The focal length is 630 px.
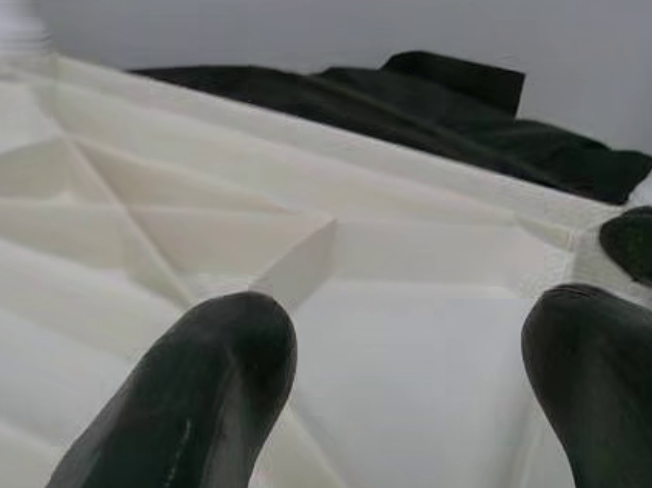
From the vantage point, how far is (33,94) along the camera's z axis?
0.391m

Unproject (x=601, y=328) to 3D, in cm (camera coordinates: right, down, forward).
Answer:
(3.6, 1.1, 8.0)

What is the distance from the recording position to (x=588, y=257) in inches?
11.23

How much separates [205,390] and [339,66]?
681mm

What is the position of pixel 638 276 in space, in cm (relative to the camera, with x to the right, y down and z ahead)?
(13.1, 1.3, 25.6)

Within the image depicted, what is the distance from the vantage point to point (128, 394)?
6.8 centimetres

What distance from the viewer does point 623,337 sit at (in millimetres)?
75

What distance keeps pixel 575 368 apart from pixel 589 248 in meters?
0.221

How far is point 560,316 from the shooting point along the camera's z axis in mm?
92

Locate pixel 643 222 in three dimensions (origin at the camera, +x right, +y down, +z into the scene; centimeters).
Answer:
(13.2, -0.9, 25.4)

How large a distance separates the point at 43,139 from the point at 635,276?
31.5cm

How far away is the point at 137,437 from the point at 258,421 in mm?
27

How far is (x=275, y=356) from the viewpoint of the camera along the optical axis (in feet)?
0.299

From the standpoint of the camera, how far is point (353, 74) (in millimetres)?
689

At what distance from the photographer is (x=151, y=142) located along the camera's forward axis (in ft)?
1.284

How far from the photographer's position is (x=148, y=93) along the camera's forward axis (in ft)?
1.412
